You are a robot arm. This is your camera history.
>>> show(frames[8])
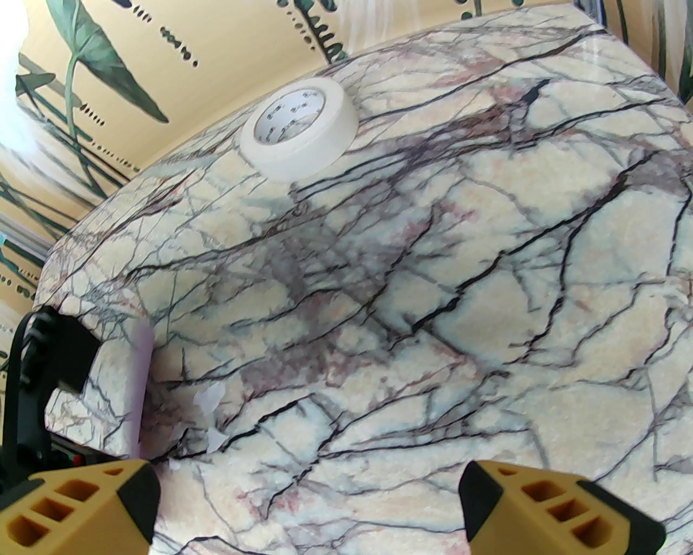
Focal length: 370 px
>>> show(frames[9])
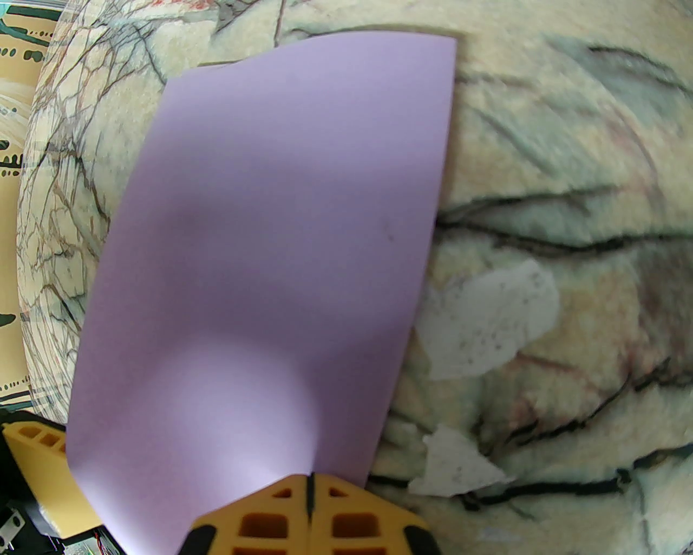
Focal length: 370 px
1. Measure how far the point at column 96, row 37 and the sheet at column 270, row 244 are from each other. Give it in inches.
10 inches
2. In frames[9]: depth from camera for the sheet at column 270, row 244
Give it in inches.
4 inches
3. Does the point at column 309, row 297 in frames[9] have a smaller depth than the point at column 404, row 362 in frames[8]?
yes
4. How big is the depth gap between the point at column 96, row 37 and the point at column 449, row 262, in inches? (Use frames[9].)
5 inches
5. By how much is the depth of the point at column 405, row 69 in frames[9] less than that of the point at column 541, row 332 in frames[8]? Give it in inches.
5 inches
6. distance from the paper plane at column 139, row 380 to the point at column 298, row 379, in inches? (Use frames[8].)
7 inches
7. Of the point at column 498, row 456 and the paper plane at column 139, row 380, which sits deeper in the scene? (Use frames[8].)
the paper plane at column 139, row 380
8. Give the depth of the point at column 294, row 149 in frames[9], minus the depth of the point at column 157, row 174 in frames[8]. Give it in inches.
-16 inches
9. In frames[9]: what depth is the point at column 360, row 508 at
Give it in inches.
3 inches
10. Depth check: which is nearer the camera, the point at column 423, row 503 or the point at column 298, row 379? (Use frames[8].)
the point at column 423, row 503
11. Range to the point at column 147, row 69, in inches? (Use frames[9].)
5 inches
